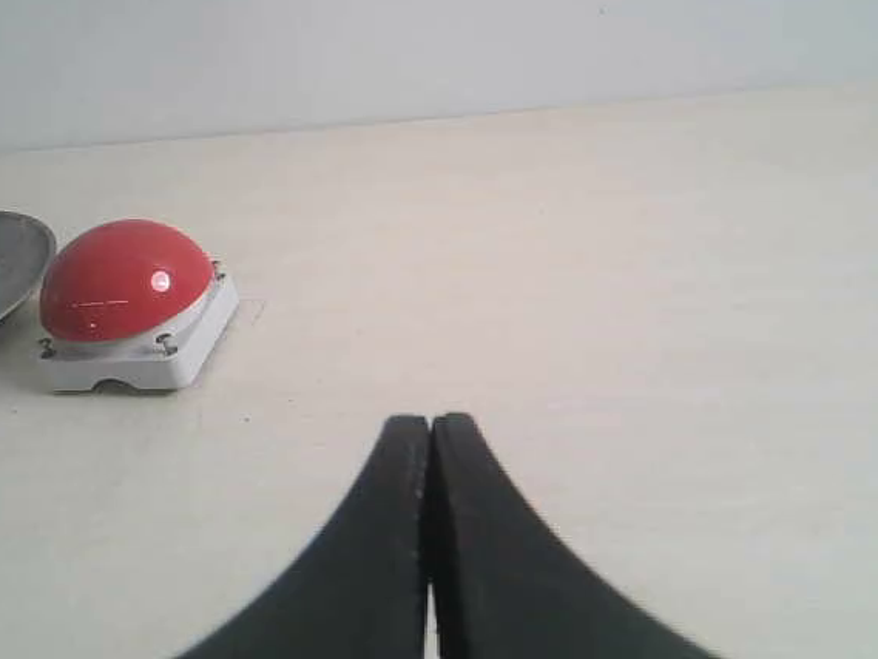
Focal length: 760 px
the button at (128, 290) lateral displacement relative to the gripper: 14.7cm left
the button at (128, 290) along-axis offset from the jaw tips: 26.0cm
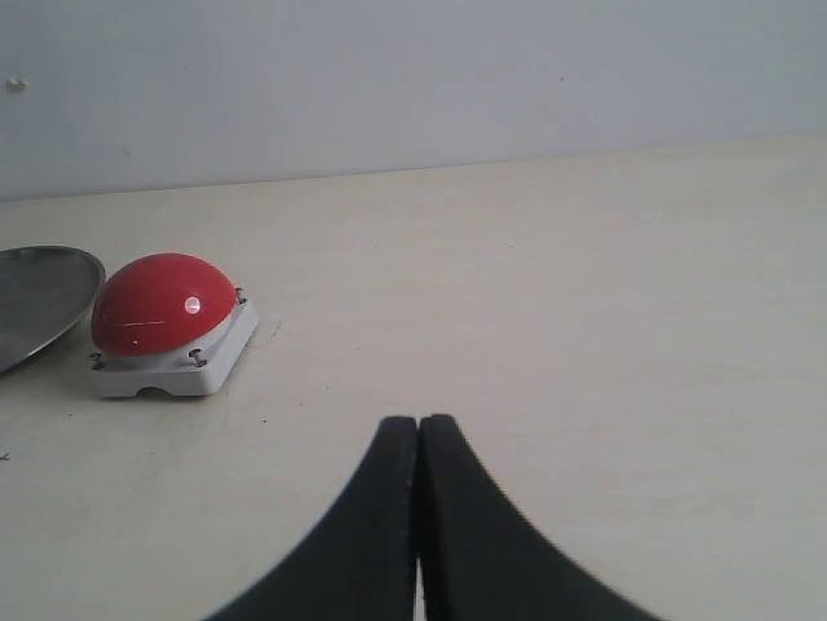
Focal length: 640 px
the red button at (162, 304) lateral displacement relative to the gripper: 15.0cm left
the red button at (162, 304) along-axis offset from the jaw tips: 26.2cm
